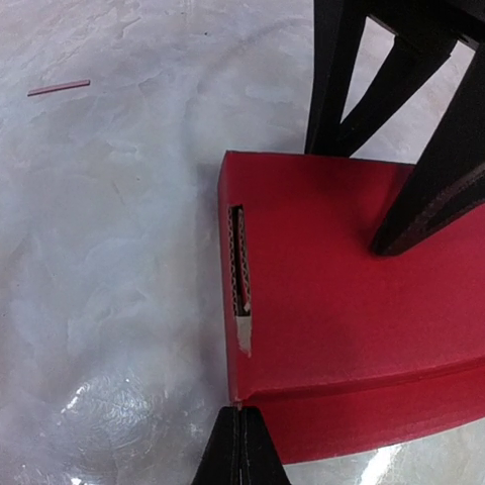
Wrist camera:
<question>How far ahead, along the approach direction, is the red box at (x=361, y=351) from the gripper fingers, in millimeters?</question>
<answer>9 millimeters</answer>
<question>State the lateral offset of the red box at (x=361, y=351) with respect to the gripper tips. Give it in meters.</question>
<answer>right 0.035 meters</answer>
